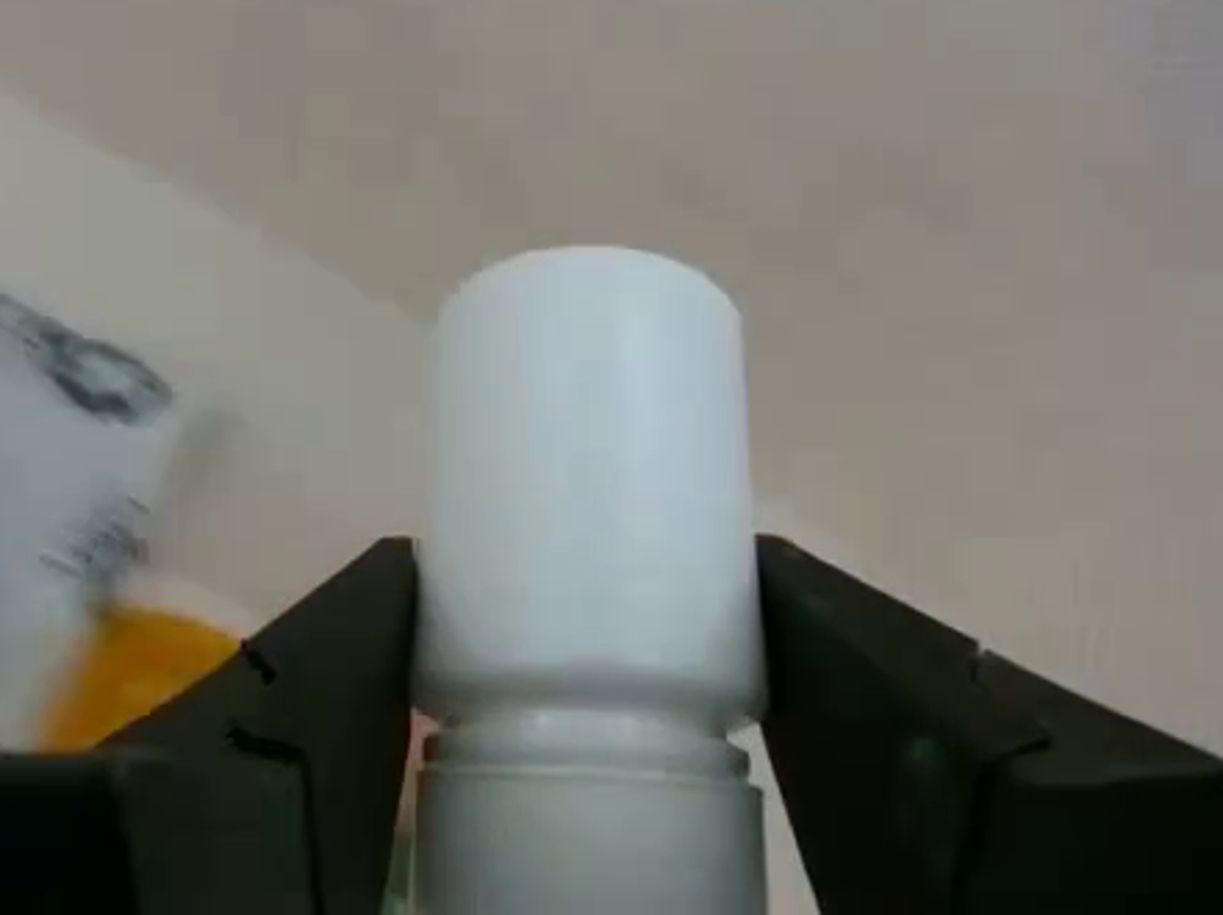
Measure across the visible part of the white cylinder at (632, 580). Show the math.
Physical size ≈ 3.5 cm
Edge pixels: (422, 580), (755, 580)
Size in the image = 755 − 422 = 333 px
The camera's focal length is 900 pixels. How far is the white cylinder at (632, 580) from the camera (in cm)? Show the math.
Depth = focal length × physical size / size in the image = 900 × 3.5 / 333 = 9.5 cm
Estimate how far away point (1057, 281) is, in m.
0.331
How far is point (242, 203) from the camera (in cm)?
24.2
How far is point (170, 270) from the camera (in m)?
0.230
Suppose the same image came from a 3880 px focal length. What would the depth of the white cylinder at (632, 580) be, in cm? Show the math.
Depth = focal length × physical size / size in the image = 3880 × 3.5 / 333 = 40.8 cm
